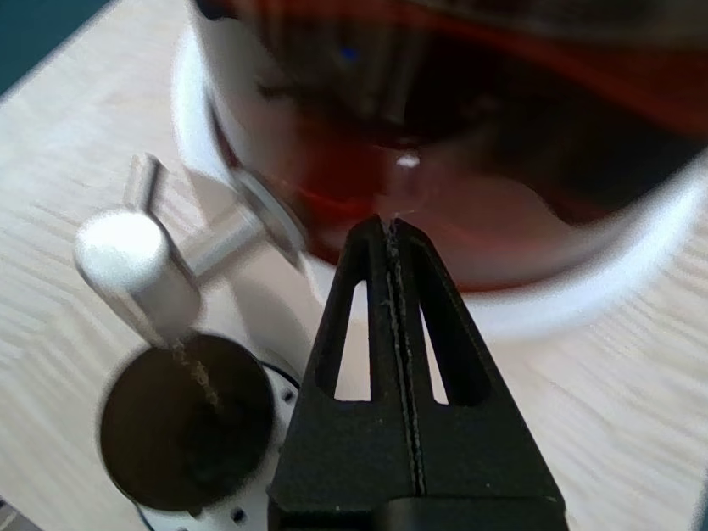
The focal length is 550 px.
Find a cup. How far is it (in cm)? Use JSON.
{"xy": [185, 422], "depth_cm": 23.2}
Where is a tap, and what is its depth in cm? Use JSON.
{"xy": [136, 279], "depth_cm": 13.8}
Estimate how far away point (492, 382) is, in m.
0.085
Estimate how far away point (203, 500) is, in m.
0.216
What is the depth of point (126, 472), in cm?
22.1
